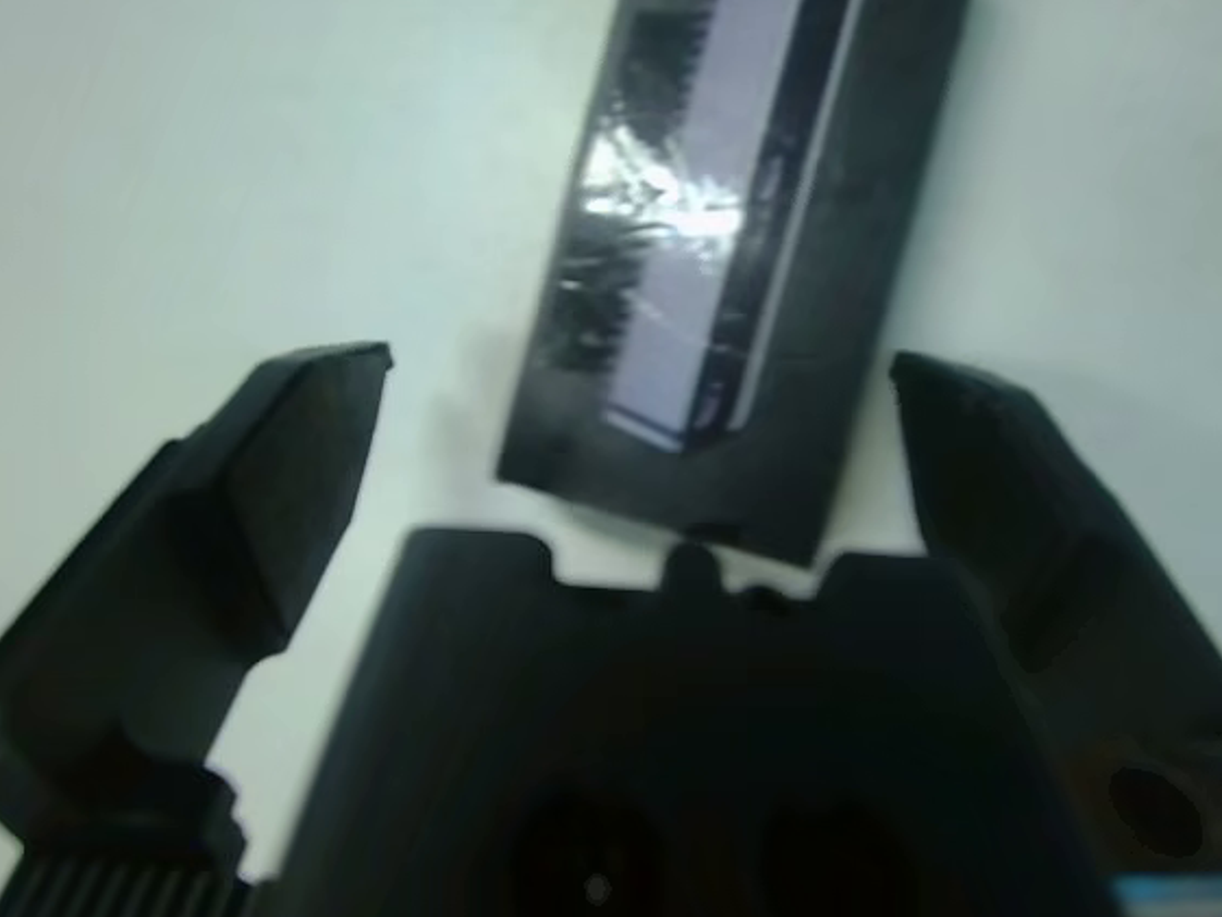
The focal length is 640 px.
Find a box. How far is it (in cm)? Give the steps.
Position in the image: (752, 157)
Edges: (583, 147), (905, 234)
Span in pixels = √((905 - 583)² + (234 - 147)²) = 334 px
Real span ≈ 5.1 cm
Depth = focal length × real span / span in pixels = 640 × 5.1 / 334 = 9.8 cm
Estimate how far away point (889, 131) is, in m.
0.10
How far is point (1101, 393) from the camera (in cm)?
10.5
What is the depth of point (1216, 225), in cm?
10.3
